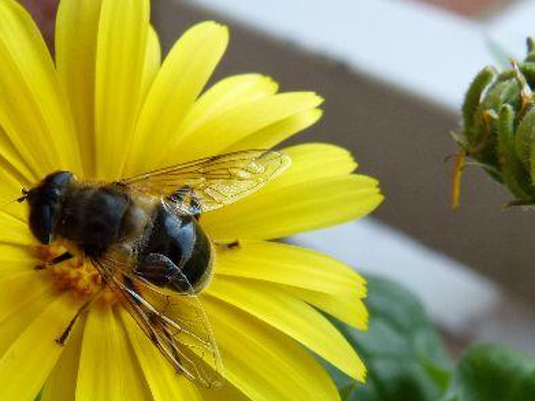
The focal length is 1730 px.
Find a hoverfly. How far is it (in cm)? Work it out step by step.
Location: (152, 242)
Opposite edges: (67, 171), (220, 368)
Apparent size = sqrt((220 - 67)^2 + (368 - 171)^2) = 249 px
Physical size: about 2.1 cm
Depth = focal length * physical size / apparent size = 1730 * 2.1 / 249 = 14.6 cm
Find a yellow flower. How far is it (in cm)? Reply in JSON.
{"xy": [25, 308], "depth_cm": 13.9}
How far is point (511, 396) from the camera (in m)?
0.16
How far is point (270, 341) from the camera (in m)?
0.14
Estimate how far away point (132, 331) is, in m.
0.14
